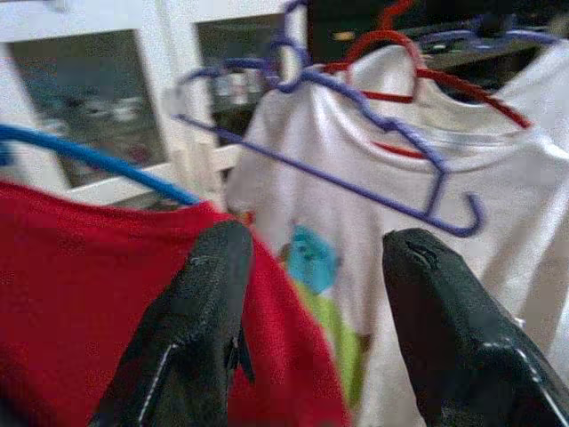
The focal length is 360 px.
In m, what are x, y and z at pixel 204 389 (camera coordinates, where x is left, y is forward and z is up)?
(0.015, 0.066, -0.032)

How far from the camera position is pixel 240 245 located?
8.9 cm

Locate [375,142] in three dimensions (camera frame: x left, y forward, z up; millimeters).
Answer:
(-90, 370, 72)

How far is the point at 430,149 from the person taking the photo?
0.321 meters

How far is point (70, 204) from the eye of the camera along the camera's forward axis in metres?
0.190

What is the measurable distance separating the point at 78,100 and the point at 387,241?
945 millimetres

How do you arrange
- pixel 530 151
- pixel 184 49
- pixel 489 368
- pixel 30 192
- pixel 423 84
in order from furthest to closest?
pixel 184 49, pixel 423 84, pixel 530 151, pixel 30 192, pixel 489 368

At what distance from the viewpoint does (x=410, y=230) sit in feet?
0.295

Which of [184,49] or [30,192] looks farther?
[184,49]

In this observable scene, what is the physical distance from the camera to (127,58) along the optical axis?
31.39 inches

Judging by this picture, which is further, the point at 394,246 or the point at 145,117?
the point at 145,117

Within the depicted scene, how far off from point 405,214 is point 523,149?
0.112 m

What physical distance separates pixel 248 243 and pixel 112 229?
0.122 meters

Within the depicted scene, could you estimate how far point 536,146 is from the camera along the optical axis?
0.292 m

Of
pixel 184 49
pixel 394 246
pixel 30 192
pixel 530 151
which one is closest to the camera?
pixel 394 246

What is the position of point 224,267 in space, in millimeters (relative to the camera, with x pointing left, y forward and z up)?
(13, 76, -11)

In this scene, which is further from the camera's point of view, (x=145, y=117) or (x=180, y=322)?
(x=145, y=117)

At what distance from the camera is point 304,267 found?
0.459 meters

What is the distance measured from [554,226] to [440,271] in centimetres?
29.3

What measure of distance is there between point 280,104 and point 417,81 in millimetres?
151

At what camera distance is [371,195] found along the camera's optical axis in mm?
370

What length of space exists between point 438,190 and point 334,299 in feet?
0.636

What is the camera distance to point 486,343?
0.059 metres
